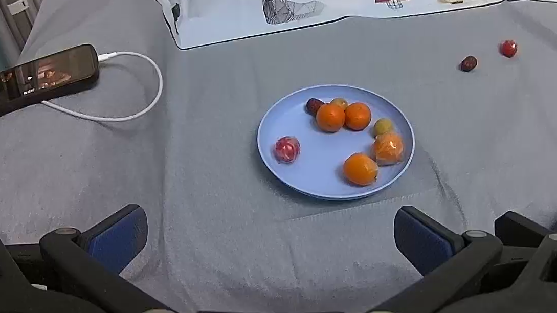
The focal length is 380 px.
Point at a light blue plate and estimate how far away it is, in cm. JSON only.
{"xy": [314, 173], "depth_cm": 45.8}
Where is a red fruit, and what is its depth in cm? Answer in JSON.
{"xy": [507, 48], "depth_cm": 59.4}
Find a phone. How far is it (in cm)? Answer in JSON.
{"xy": [72, 69], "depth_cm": 37.8}
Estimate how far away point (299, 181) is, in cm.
45.0
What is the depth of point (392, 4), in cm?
74.3
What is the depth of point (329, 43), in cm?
66.3
